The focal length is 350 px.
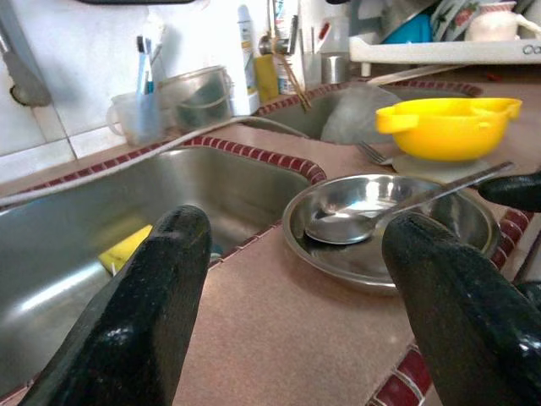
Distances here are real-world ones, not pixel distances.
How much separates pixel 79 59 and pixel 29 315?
0.378 metres

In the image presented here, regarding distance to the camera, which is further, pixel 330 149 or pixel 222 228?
pixel 222 228

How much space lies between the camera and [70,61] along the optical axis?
51.2cm

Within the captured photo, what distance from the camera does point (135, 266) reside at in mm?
68

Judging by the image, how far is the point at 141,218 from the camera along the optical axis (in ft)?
1.844

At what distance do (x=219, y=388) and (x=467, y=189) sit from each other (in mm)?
273

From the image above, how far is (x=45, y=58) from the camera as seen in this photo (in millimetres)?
490

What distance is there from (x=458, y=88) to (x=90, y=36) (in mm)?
695

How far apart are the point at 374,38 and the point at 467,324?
96.9 cm

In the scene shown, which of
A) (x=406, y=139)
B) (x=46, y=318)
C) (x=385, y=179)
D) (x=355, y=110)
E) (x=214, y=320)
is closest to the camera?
(x=214, y=320)

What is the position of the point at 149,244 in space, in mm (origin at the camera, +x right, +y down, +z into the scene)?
(-28, 10, 76)

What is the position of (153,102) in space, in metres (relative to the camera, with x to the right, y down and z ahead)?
(-0.194, -0.161, 0.555)

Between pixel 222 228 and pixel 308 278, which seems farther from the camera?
pixel 222 228

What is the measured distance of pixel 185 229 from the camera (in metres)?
0.088

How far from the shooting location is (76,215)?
48.9 centimetres

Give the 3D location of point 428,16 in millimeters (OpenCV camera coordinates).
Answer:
(380, -446, 816)

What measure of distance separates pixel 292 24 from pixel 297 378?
0.702 meters

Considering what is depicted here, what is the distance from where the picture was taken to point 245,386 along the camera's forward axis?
0.574ft

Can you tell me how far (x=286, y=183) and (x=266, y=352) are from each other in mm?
285

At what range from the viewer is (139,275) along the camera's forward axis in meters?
0.066

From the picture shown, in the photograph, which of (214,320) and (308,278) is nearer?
(214,320)

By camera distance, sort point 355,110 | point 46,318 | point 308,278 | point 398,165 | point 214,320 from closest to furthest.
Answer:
point 214,320 < point 308,278 < point 398,165 < point 46,318 < point 355,110

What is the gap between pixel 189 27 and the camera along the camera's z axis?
0.632 meters
